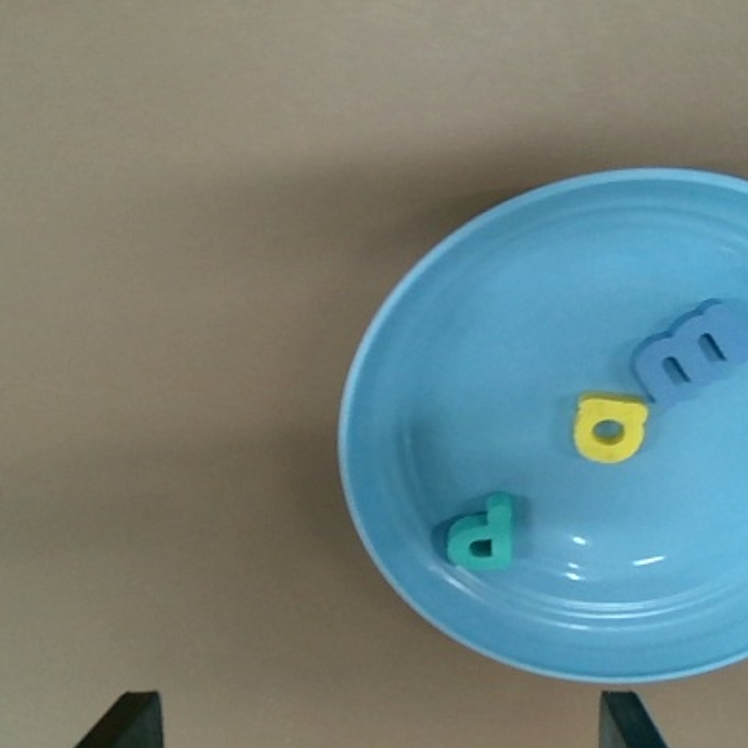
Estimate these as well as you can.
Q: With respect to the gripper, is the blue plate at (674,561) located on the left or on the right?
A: right
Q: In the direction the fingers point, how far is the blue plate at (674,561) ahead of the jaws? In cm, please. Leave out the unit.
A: 12.5
